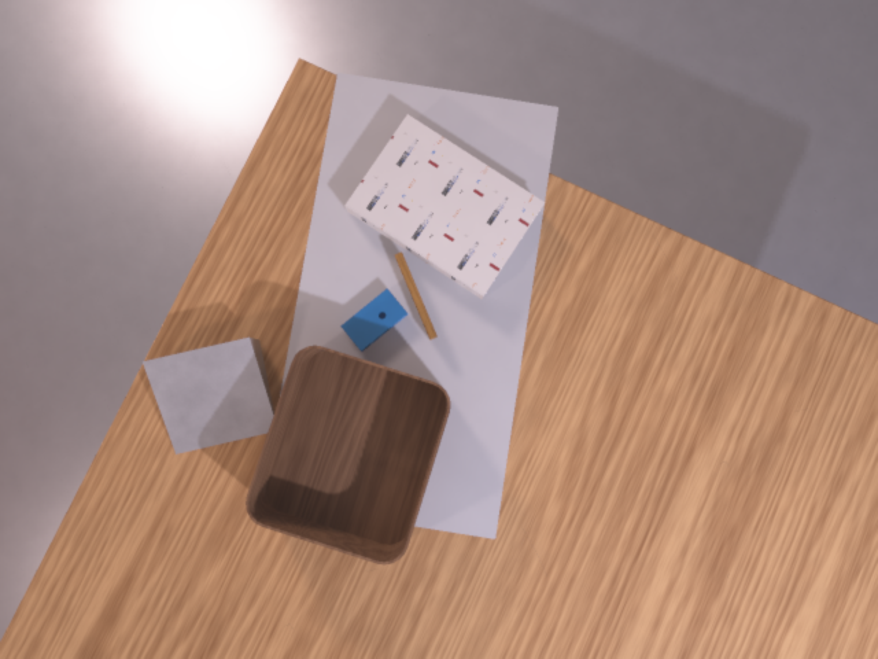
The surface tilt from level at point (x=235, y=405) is 20°.
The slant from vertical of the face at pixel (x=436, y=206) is 90°.
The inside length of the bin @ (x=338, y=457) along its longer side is 19.9 centimetres.
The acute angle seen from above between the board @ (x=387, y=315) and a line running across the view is 40°.
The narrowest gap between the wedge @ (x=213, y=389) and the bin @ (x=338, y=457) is 0.5 centimetres.
